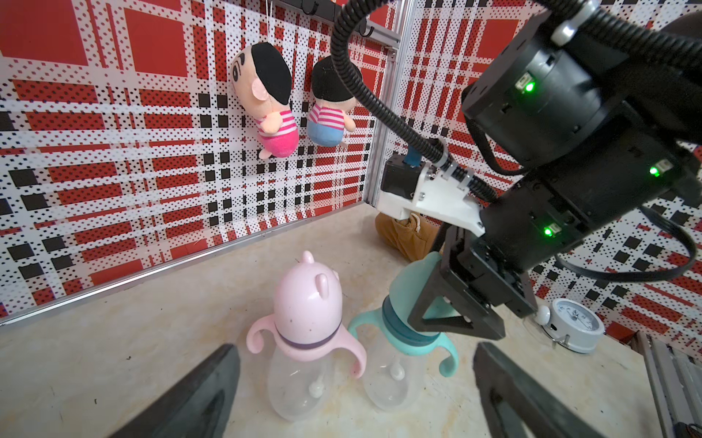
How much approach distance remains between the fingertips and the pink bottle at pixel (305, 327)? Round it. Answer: About 0.09m along the axis.
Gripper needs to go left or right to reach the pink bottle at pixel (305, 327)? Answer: My answer: left.
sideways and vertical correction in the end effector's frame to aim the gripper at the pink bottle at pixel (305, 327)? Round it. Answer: Move the gripper 0.04m to the left and 0.09m down.
